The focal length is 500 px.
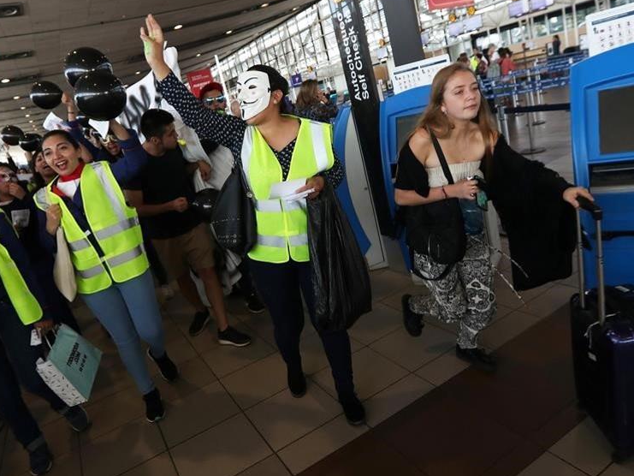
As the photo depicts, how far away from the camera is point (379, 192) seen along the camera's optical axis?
156 inches

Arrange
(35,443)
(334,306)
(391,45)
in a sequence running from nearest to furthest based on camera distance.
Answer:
1. (334,306)
2. (35,443)
3. (391,45)

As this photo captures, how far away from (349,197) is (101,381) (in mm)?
2403

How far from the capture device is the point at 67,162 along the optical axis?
2.38 m

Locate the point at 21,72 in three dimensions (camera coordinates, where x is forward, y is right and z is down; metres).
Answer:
(16.94, -10.26, -5.74)

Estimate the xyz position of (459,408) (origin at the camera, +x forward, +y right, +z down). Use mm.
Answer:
(2427, 694, 834)

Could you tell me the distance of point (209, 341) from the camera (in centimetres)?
374

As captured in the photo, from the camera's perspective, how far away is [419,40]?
5.89 m

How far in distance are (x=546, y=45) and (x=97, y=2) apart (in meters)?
16.0

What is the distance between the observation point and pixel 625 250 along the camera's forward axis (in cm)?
244

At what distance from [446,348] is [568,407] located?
77 centimetres

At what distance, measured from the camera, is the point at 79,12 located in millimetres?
12083

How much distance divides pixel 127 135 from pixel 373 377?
1848 millimetres

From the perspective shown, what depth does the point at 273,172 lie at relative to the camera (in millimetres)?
2099

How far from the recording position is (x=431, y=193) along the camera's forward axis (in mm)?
2365

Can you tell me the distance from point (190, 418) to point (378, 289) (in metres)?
1.81

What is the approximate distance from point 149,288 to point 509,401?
194 centimetres

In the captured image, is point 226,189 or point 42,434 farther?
point 42,434

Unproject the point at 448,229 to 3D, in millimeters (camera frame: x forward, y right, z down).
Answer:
(2381, 623, -41)

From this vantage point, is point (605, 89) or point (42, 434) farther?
point (42, 434)

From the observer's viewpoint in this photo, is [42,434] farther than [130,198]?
No

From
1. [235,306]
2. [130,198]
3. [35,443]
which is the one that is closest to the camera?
[35,443]

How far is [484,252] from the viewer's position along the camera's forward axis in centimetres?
255
